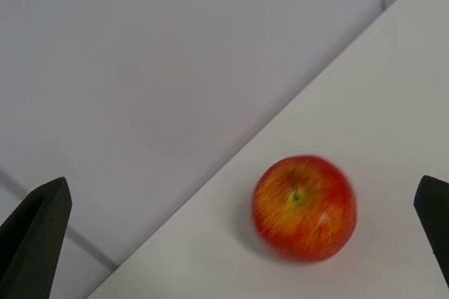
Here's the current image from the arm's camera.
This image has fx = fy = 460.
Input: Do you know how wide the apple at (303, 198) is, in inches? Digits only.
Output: 3.0
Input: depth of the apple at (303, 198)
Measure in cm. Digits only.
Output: 33.3
